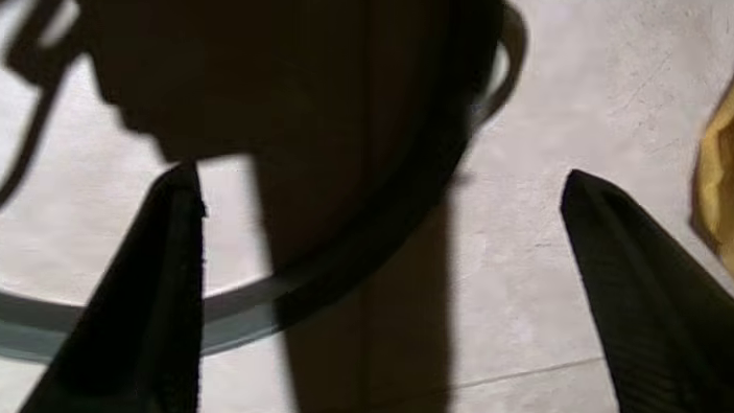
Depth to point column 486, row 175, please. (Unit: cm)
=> 28.6 centimetres
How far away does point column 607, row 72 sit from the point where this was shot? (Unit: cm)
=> 27.5 centimetres
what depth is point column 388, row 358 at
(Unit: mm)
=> 330 millimetres
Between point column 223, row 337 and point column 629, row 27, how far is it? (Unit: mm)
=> 206 millimetres
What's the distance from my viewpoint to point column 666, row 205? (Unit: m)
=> 0.324 metres
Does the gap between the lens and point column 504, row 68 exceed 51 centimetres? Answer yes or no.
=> no
